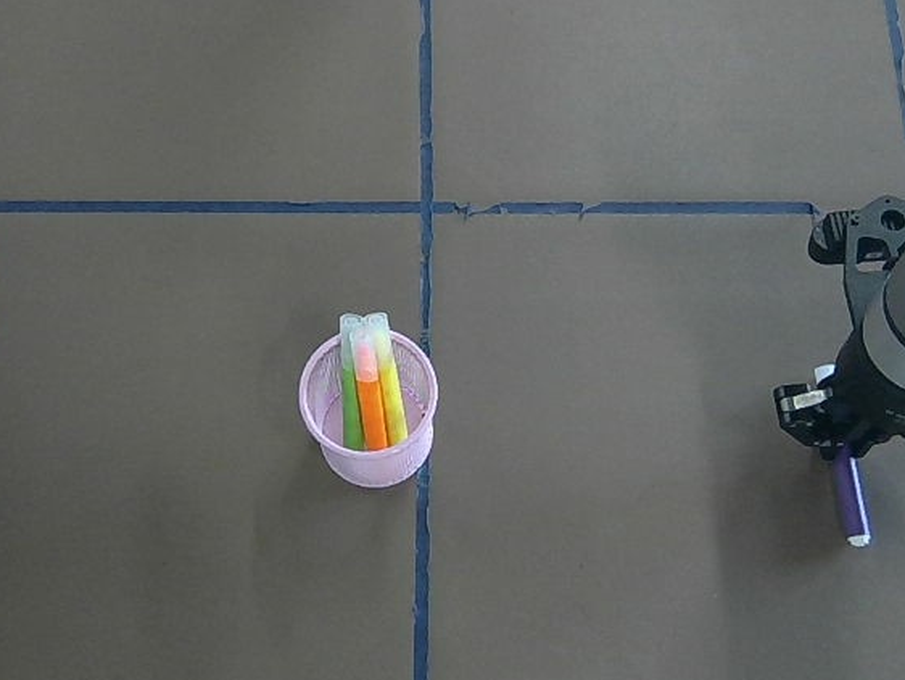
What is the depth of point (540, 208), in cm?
89.8
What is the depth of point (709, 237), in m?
0.892
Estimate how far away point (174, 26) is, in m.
0.955
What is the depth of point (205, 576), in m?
0.794
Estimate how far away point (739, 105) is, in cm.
93.5
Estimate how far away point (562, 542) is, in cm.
79.9
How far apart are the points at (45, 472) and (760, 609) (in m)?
0.522
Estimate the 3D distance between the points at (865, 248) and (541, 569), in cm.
30.8
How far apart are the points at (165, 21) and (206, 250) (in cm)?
21.7
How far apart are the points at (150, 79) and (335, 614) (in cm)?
46.7
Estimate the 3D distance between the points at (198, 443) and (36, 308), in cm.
17.0
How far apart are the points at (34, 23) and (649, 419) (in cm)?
61.0
